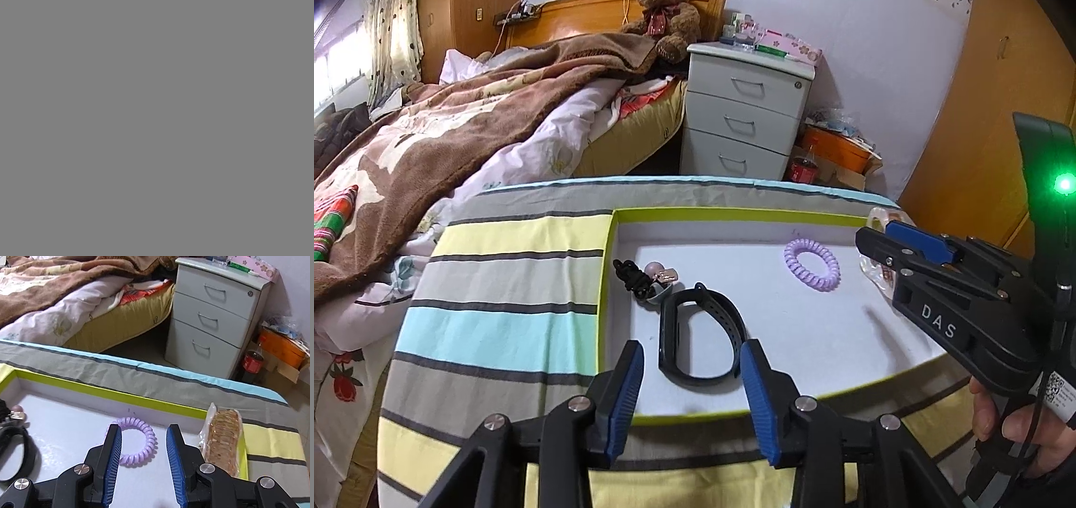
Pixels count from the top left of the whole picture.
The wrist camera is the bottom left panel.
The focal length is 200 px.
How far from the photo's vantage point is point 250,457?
19.9 centimetres

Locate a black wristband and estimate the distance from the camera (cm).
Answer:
[10,454], 15.9 cm

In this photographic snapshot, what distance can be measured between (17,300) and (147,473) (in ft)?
2.540

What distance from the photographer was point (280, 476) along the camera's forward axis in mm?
180

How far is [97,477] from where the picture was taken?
7.3cm

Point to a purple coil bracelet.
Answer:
[140,442]

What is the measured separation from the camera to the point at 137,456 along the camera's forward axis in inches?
7.08

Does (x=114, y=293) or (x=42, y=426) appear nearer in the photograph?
(x=42, y=426)

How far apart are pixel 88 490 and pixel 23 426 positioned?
0.147 meters

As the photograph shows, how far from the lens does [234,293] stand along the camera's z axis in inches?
28.50

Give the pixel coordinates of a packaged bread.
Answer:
(222, 439)

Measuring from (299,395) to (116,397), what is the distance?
1341 millimetres

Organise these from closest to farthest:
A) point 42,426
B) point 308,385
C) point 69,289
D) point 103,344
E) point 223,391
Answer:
point 42,426 < point 223,391 < point 69,289 < point 103,344 < point 308,385

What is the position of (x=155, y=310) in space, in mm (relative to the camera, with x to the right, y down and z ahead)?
(7, -329, 894)

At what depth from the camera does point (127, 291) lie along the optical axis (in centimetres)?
81.4

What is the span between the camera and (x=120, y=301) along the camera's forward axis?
76.9 cm

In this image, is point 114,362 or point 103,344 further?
point 103,344

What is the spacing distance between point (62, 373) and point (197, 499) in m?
0.249

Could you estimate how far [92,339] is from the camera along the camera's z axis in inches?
27.87

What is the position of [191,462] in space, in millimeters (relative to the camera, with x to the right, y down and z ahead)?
(17, 36, 85)
